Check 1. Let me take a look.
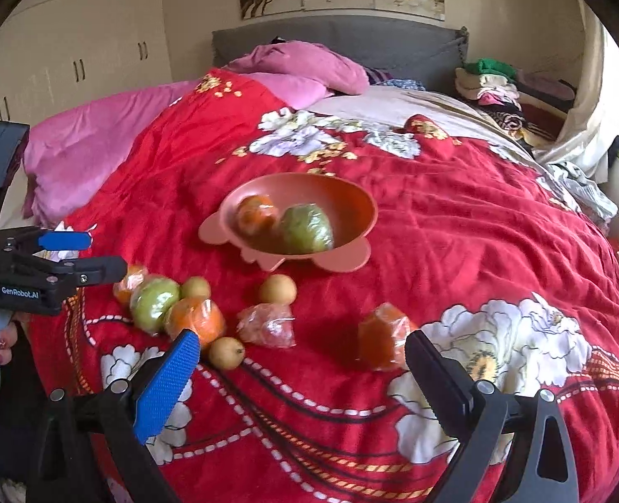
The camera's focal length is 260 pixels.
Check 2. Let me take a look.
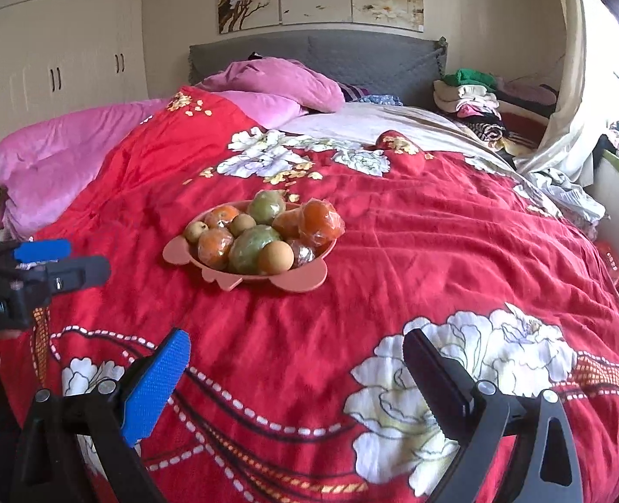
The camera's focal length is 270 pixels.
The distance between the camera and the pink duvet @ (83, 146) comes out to 348 millimetres.
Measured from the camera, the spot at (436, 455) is 98 millimetres away.
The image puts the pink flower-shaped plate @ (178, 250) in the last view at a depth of 229 millimetres.
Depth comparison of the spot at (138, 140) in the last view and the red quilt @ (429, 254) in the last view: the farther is the spot at (138, 140) in the last view.
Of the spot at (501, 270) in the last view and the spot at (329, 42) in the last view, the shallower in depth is the spot at (501, 270) in the last view.
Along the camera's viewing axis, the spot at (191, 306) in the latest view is 196 millimetres out.
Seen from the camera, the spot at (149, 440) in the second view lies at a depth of 107 millimetres.
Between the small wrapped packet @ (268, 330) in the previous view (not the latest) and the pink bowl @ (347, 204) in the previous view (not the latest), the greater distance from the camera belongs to the pink bowl.
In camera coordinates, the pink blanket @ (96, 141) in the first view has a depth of 336 millimetres.
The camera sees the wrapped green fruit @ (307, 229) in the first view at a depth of 199 millimetres.
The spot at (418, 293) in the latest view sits 194 millimetres from the camera.
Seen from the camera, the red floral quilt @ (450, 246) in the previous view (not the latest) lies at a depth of 202 millimetres.
